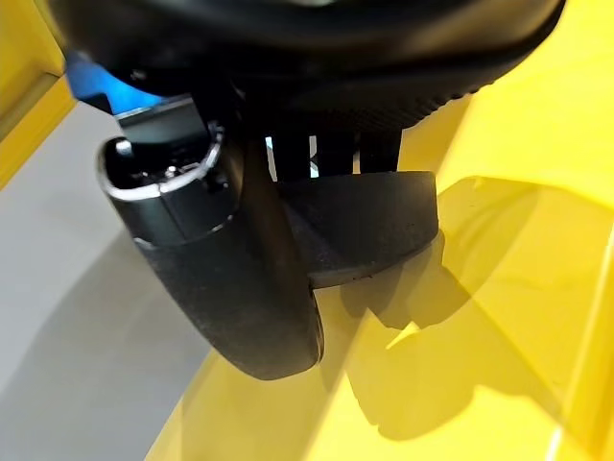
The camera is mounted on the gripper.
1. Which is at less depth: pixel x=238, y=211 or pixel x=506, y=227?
pixel x=238, y=211
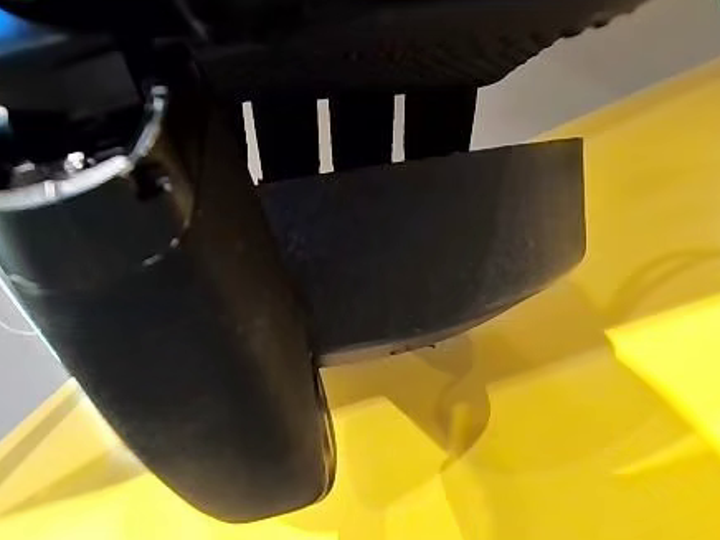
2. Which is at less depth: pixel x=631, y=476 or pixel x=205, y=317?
pixel x=205, y=317
